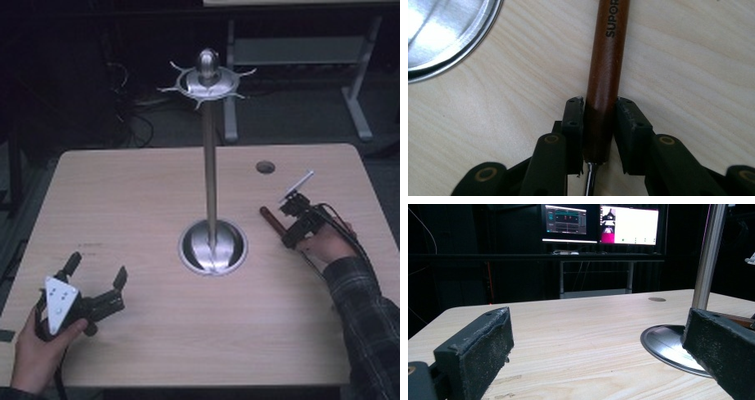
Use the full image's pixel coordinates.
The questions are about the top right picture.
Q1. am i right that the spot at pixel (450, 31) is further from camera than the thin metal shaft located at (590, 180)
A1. yes

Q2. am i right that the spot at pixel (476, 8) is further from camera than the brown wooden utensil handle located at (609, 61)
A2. yes

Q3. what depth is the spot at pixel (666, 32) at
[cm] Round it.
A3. Somewhere near 11 cm.

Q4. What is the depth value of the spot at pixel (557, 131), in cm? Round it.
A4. Roughly 8 cm.

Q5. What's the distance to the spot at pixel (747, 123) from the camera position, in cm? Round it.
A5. Around 11 cm.

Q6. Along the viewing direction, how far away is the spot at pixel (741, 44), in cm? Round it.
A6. Approximately 11 cm.

